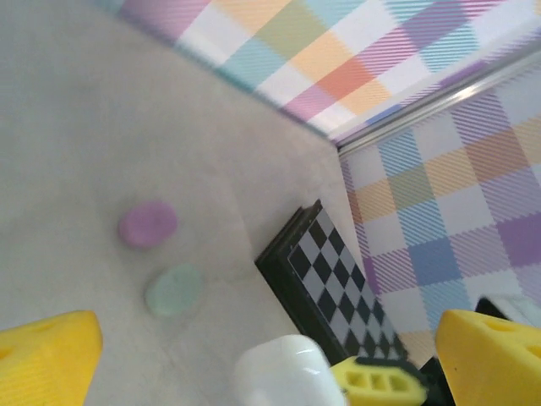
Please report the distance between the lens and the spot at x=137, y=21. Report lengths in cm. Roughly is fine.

Around 46 centimeters.

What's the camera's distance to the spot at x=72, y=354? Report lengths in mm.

Around 80 millimeters.

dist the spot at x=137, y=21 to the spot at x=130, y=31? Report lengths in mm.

Around 34 millimeters, point to point.

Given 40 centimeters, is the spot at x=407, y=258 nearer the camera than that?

No.

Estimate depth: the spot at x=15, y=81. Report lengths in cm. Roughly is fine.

The spot at x=15, y=81 sits about 31 centimeters away.

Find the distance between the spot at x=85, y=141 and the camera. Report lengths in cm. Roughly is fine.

Roughly 34 centimeters.

